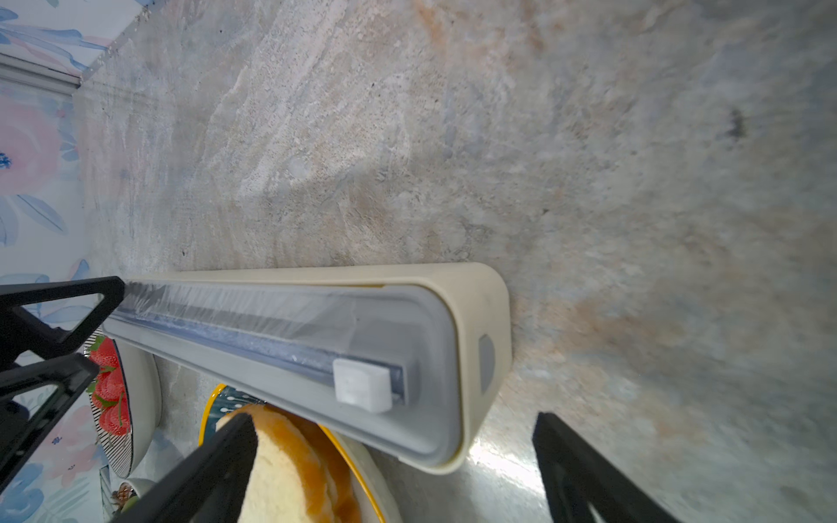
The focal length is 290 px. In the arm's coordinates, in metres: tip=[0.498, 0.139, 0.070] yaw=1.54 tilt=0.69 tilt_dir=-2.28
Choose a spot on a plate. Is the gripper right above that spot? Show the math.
Plate: pixel (370, 482)
Going straight down, the gripper lands at: (402, 428)
Gap right in the picture: about -0.034 m
Gap up in the picture: about -0.048 m
Picture right, in the arm's axes = (cos(yaw), sin(yaw)) = (cos(1.54), sin(1.54)) = (0.031, 1.000)
Picture up, in the arm's axes = (-sin(yaw), cos(yaw)) = (-1.000, 0.031)
Move = gap right * picture right + gap up * picture up = -0.034 * (0.031, 1.000) + (-0.048) * (-1.000, 0.031) = (0.047, -0.035) m
Goal = tip + move = (0.498, 0.139) + (0.047, -0.035) = (0.545, 0.104) m
Length of the move = sqrt(0.047^2 + (-0.035)^2) = 0.059 m
Lined up (within 0.02 m)? 0.059 >= 0.02, so no
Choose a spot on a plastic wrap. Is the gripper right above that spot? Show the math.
Plastic wrap: pixel (286, 325)
Going straight down, the gripper lands at: (402, 428)
Gap right in the picture: about -0.050 m
Gap up in the picture: about 0.025 m
Picture right, in the arm's axes = (cos(yaw), sin(yaw)) = (cos(1.54), sin(1.54)) = (0.031, 1.000)
Picture up, in the arm's axes = (-sin(yaw), cos(yaw)) = (-1.000, 0.031)
Move = gap right * picture right + gap up * picture up = -0.050 * (0.031, 1.000) + 0.025 * (-1.000, 0.031) = (-0.027, -0.049) m
Goal = tip + move = (0.498, 0.139) + (-0.027, -0.049) = (0.471, 0.090) m
Length of the move = sqrt((-0.027)^2 + (-0.049)^2) = 0.056 m
Lined up (within 0.02 m)? 0.056 >= 0.02, so no
